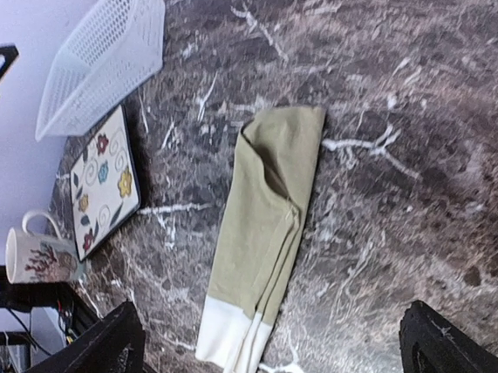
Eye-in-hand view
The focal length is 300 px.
Are my fingertips within 10 cm of the cloth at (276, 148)? Answer: no
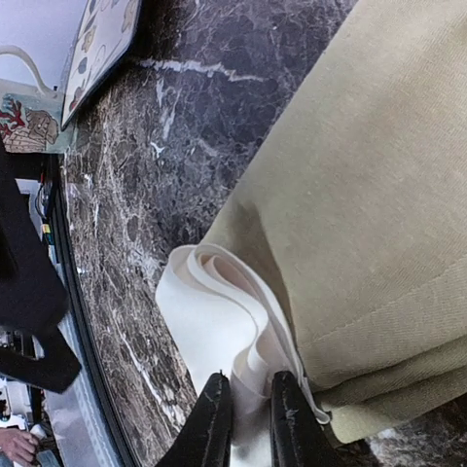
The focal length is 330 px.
Are my fingertips within 10 cm of the cloth at (398, 209)? Answer: yes
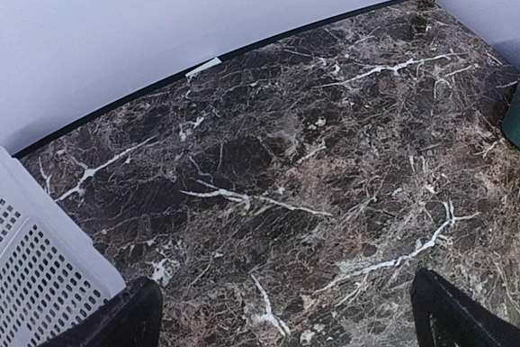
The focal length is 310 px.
Are my fingertips within 20 cm of the white basket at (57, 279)? Answer: no
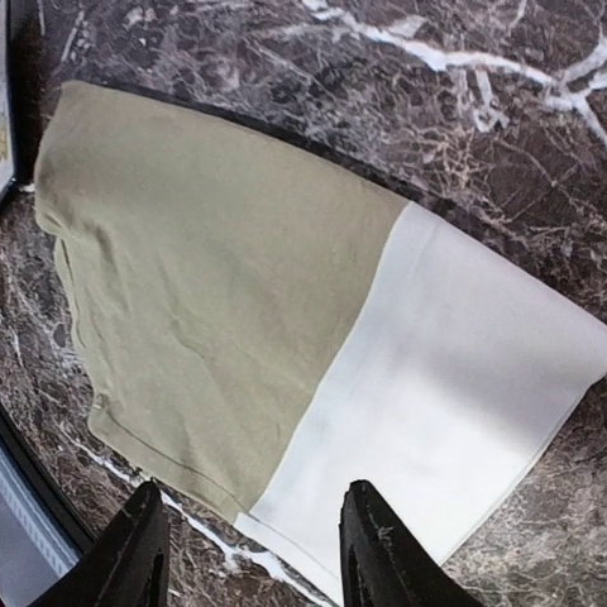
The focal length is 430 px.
Are my fingertips within 10 cm of the cloth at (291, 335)? Answer: yes
